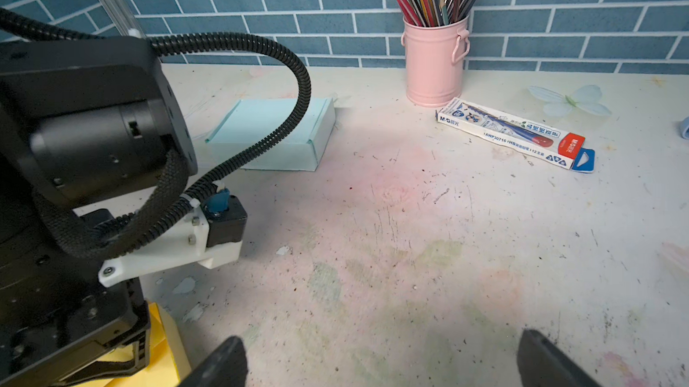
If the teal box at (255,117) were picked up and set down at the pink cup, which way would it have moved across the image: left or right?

right

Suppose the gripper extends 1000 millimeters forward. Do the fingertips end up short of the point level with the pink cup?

No.

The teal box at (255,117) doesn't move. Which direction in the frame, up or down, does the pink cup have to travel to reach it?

down

